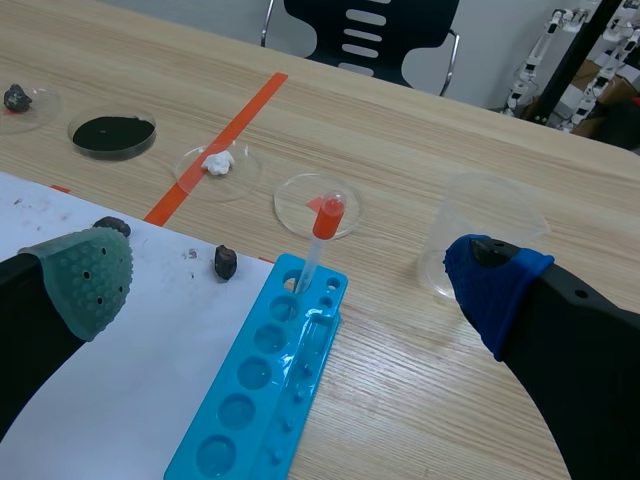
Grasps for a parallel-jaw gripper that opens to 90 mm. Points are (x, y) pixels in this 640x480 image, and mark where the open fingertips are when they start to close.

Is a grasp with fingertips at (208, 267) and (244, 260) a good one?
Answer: Yes

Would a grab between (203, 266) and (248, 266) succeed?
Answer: Yes

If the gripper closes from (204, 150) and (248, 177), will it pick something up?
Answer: Yes

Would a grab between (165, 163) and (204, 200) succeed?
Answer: No

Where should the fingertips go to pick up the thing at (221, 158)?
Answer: [[191, 168], [244, 165]]

